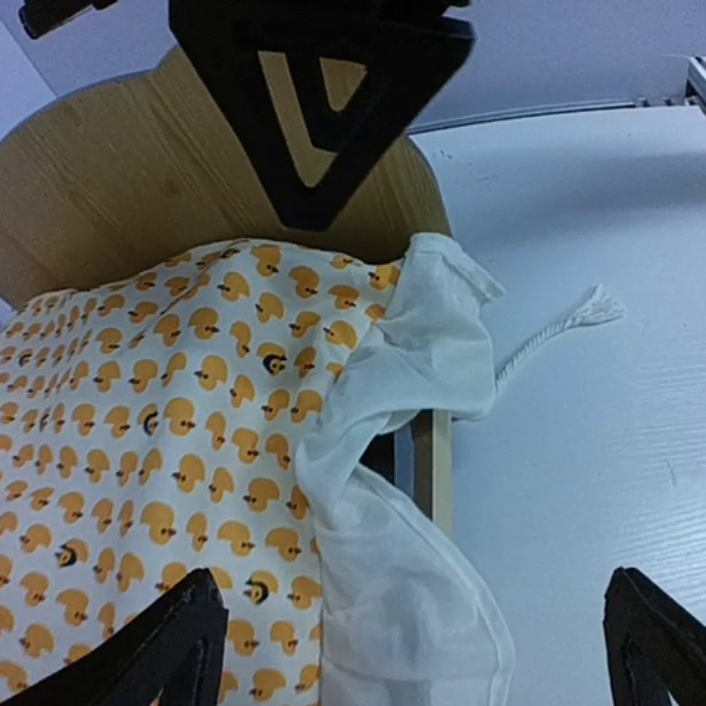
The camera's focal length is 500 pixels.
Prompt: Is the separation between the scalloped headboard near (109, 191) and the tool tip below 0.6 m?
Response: Yes.

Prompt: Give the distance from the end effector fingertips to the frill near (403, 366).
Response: Roughly 0.136 m.

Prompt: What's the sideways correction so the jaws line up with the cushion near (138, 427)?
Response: Left 0.122 m.

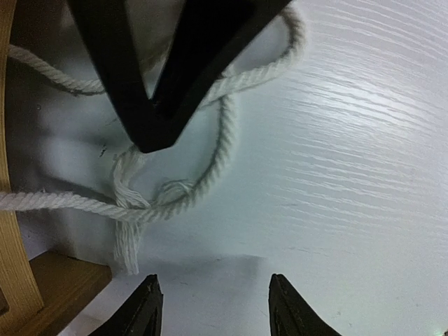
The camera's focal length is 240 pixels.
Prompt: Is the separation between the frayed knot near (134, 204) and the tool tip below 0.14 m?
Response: Yes.

